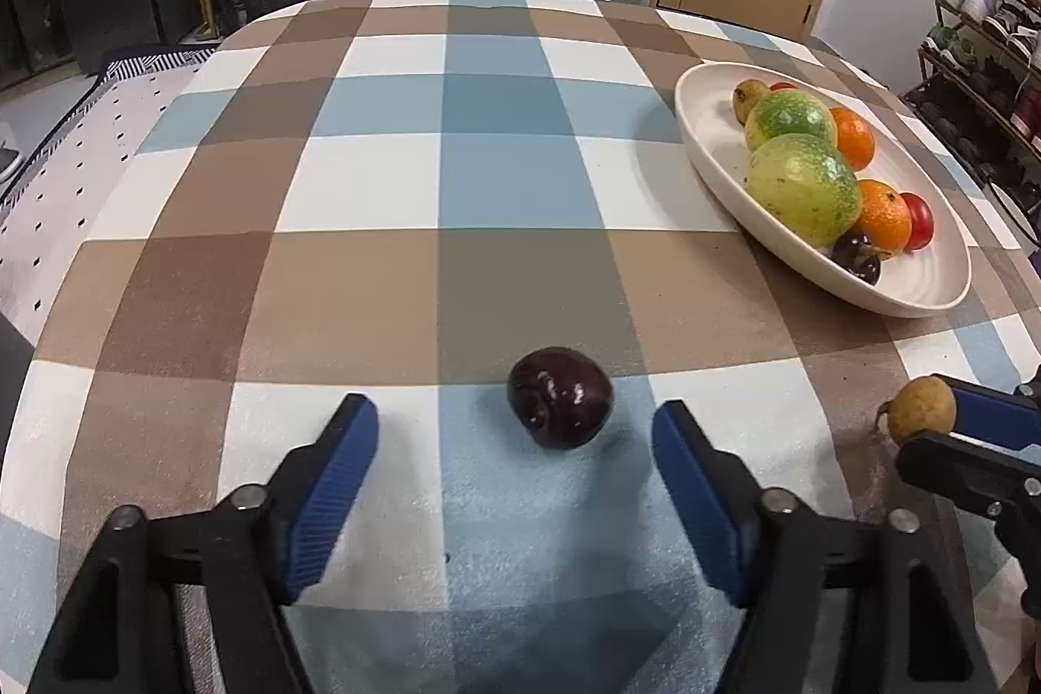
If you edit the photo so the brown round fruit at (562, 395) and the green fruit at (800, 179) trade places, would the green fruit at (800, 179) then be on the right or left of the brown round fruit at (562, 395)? left
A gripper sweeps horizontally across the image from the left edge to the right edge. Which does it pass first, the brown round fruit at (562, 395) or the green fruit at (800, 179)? the brown round fruit
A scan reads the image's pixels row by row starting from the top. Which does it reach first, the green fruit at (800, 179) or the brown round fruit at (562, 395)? the green fruit
